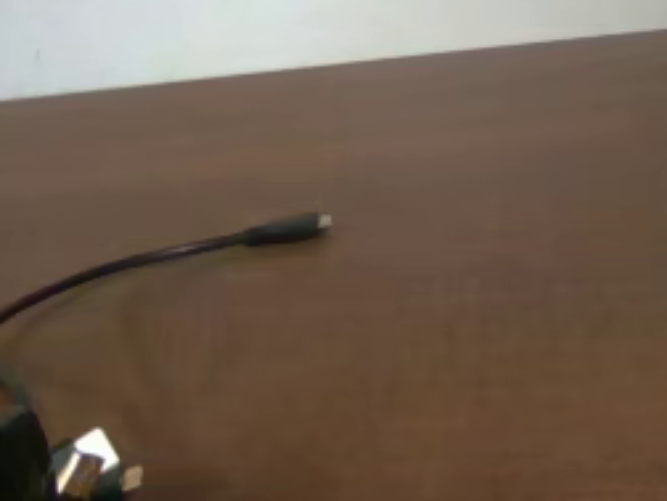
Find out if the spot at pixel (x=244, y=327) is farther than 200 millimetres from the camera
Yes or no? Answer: Yes
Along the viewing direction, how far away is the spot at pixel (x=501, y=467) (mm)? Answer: 307 millimetres
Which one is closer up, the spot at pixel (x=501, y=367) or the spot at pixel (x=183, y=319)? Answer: The spot at pixel (x=501, y=367)
